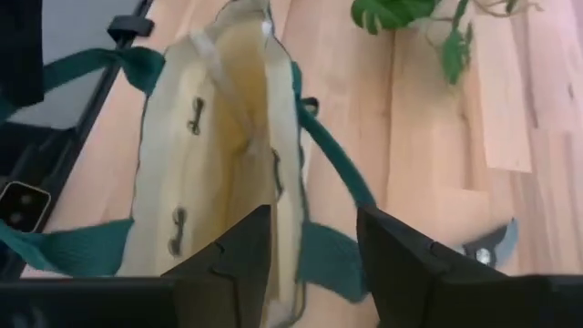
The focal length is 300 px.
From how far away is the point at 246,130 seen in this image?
0.973 ft

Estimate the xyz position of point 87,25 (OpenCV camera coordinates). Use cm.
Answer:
(-28.0, -19.5, 40.9)

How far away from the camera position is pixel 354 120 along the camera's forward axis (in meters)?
0.318

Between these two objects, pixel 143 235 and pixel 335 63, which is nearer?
pixel 143 235

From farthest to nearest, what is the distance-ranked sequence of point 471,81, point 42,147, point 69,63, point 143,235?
point 471,81 > point 42,147 > point 69,63 > point 143,235

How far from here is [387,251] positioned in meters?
0.082

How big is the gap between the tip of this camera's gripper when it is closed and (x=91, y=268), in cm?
9.5

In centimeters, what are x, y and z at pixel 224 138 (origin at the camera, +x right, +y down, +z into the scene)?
(-5.5, -2.3, 25.3)

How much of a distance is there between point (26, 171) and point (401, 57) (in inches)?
16.18

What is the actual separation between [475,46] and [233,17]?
0.977 ft

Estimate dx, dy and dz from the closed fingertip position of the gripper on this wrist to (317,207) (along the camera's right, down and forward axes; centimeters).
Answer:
(1.7, 2.1, 17.6)

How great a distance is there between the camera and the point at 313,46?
1.189 ft

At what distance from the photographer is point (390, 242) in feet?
0.261

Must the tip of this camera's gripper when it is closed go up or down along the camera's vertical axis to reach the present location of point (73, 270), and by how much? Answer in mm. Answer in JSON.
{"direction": "down", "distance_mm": 24}

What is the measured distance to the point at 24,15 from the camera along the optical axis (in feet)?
0.447

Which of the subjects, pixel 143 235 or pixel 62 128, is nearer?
pixel 143 235

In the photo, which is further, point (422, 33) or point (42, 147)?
point (422, 33)

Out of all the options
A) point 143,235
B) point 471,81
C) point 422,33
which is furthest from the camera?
point 422,33

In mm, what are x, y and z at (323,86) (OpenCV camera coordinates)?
(39, -91, 338)

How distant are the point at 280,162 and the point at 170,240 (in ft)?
0.232

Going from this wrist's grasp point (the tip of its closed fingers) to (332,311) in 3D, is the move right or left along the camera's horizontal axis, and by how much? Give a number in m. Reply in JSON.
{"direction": "right", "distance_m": 0.026}

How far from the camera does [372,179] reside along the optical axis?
0.956ft

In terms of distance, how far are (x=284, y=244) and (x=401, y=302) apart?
0.068m

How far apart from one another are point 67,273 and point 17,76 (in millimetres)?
103

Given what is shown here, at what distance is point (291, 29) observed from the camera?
1.234 ft

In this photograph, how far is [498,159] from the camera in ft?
0.952

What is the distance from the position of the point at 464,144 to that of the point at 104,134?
1.283ft
